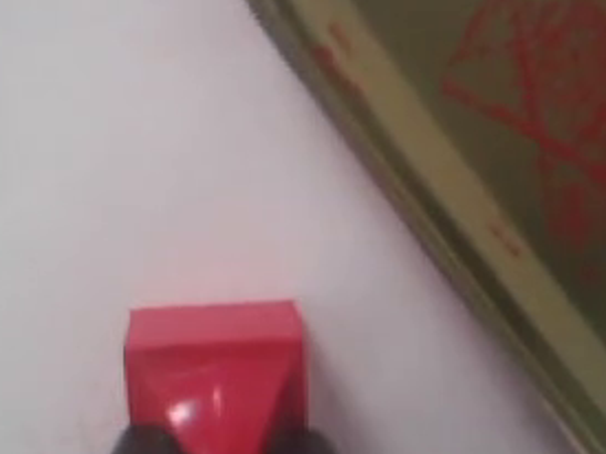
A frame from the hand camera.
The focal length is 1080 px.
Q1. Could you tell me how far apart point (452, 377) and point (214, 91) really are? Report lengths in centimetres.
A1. Roughly 4.7 centimetres.

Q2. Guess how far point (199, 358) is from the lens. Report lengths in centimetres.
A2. Roughly 11.3 centimetres.

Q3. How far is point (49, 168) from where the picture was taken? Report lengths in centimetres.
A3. Looks like 12.8 centimetres.

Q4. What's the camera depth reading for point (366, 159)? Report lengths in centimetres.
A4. The depth is 13.1 centimetres.

